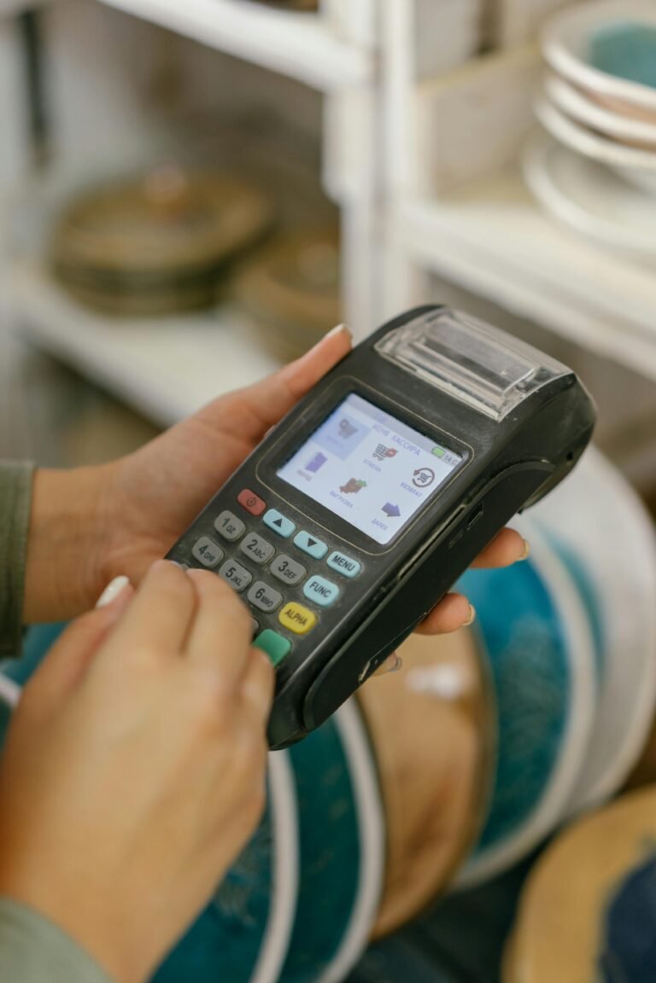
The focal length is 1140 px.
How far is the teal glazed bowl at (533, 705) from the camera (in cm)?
88.8
